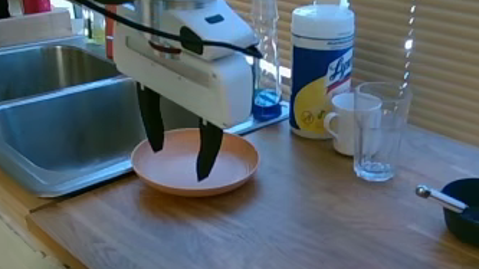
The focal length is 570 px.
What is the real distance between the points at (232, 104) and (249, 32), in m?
0.074
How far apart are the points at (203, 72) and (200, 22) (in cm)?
5.5
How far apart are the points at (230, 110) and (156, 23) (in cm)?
11.3
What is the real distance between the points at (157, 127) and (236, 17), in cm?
19.5
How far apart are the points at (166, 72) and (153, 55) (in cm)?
2.7
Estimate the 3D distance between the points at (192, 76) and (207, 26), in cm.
6.6
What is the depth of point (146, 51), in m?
0.646
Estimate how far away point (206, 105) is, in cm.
61.4
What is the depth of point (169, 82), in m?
0.639
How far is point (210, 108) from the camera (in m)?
0.611
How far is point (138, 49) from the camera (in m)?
0.651
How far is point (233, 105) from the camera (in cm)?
59.0
